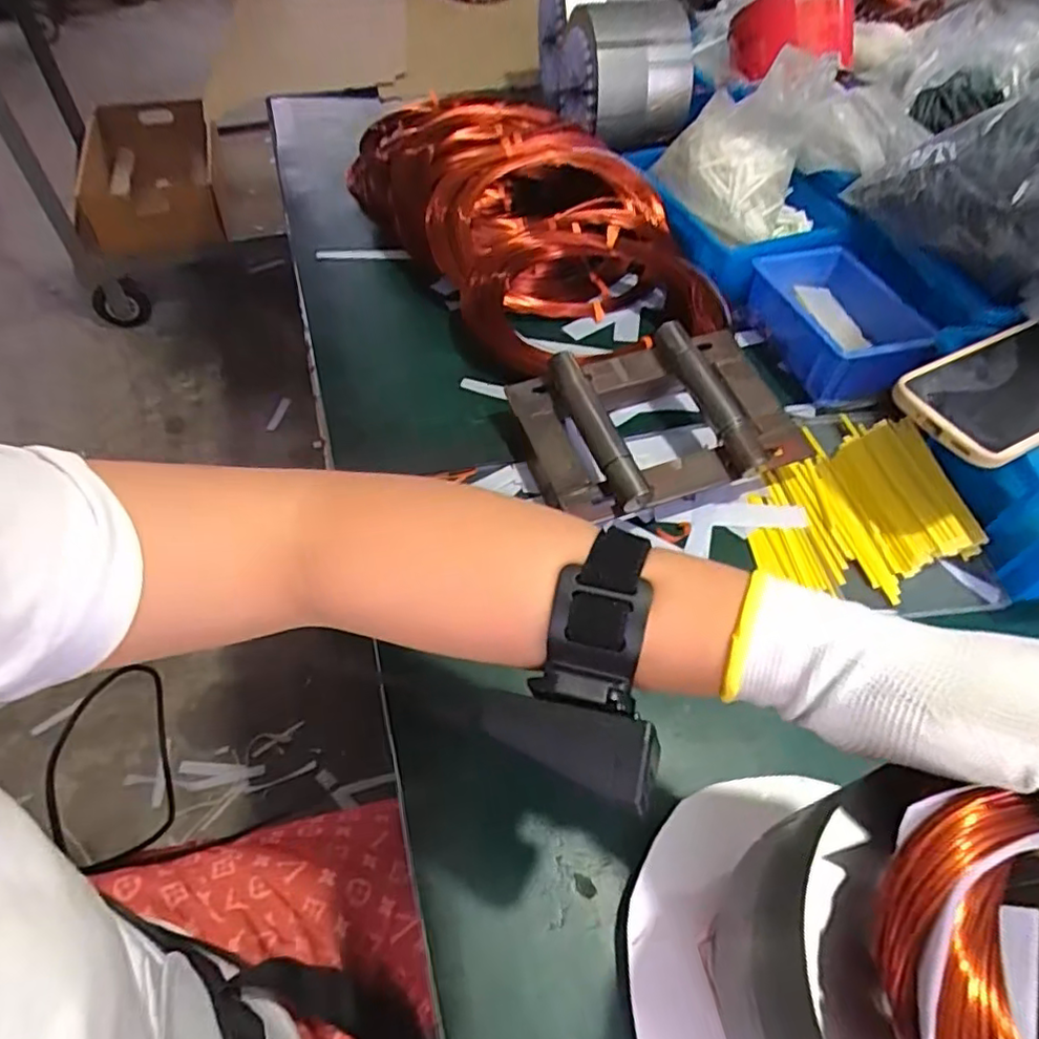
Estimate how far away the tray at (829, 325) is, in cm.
56.3
